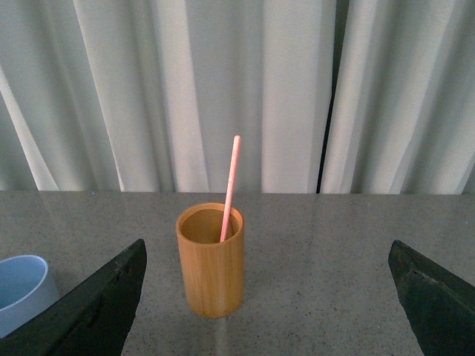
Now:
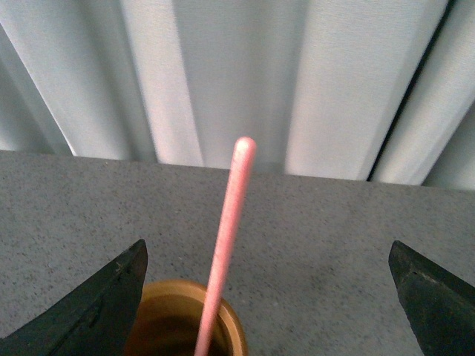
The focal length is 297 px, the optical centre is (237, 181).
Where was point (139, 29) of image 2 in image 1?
[176, 111]
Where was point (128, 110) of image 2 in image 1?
[160, 159]
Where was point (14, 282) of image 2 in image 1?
[101, 255]
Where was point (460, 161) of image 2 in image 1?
[368, 176]
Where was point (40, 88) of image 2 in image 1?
[112, 146]
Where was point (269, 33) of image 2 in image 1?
[244, 110]
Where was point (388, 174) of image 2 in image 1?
[326, 187]
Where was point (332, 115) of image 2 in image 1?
[284, 151]
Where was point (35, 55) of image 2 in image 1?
[115, 128]
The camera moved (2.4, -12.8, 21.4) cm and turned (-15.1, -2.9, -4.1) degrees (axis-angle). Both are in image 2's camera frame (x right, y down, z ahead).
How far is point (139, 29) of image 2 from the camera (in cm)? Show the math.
Match in image 1: (176, 111)
Lens distortion: small
Corrected for the turn = (176, 111) rotated by (15.1, 2.9, 4.1) degrees = (195, 18)
Disparity in x = 195 - 139 = 56 px
Pixels from centre = 195 - 237 = -42 px
Depth = (focal length × move right - pixels from centre × move ahead) / disparity = (297 × 2.4 - (-42) × 21.4) / 56 = (712.8 - (-898.8)) / 56 = 1611.6 / 56 = 28.8 cm
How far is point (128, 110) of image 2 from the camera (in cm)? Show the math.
Match in image 1: (160, 159)
Lens distortion: small
Corrected for the turn = (160, 159) rotated by (15.1, 2.9, 4.1) degrees = (177, 72)
Disparity in x = 177 - 128 = 49 px
Pixels from centre = 177 - 237 = -60 px
Depth = (focal length × move right - pixels from centre × move ahead) / disparity = (297 × 2.4 - (-60) × 21.4) / 49 = (712.8 - (-1284)) / 49 = 1996.8 / 49 = 40.8 cm
